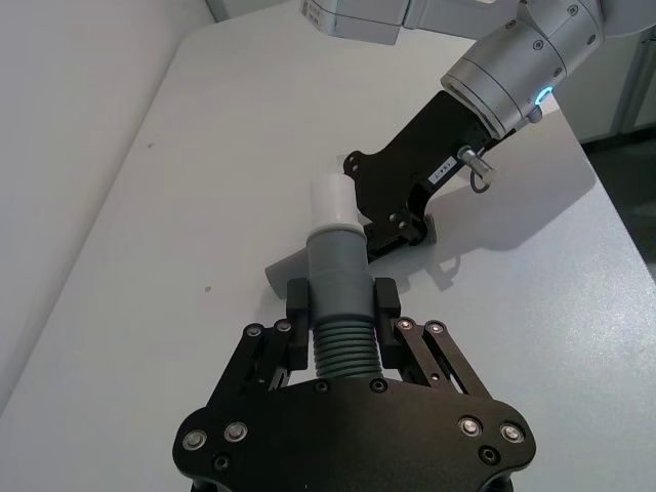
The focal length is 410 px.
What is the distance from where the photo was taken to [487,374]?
0.220 meters

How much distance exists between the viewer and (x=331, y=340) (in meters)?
0.150

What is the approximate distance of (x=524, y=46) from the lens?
221mm

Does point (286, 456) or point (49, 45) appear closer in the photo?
point (286, 456)

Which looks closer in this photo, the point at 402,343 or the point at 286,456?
the point at 286,456

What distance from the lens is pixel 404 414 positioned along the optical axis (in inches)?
4.04

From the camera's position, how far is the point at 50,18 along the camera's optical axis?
39.3 cm

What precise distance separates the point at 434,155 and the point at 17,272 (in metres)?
0.348

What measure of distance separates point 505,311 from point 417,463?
6.70 inches

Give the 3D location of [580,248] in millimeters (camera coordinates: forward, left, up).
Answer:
(249, -158, 0)

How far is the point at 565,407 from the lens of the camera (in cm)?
20.1

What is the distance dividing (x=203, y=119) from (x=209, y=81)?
0.281 ft

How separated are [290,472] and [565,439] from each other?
6.51 inches

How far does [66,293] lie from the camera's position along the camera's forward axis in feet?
1.146

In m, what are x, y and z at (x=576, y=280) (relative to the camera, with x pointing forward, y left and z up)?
(0.238, -0.148, -0.019)

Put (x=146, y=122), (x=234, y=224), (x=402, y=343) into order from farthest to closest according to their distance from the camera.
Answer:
(x=146, y=122) > (x=234, y=224) > (x=402, y=343)

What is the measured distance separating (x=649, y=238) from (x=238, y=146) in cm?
95.2

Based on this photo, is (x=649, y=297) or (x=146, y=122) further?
(x=146, y=122)

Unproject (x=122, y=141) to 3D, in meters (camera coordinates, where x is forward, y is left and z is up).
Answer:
(0.471, 0.241, 0.125)

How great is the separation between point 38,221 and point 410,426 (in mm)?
390

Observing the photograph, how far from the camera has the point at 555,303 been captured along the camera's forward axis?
23.3cm

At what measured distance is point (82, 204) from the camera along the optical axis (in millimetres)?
407

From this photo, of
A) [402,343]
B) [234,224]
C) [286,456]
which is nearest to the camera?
[286,456]
